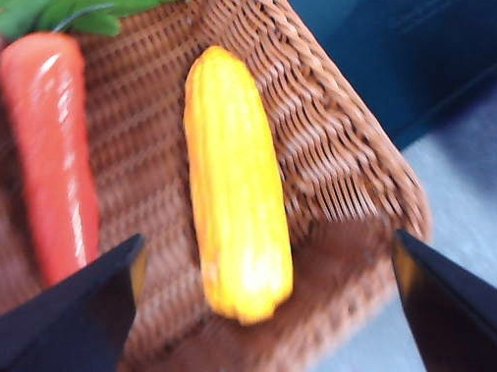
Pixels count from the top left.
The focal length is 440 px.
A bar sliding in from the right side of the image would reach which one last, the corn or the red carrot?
The red carrot.
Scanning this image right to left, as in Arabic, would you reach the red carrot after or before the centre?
After.
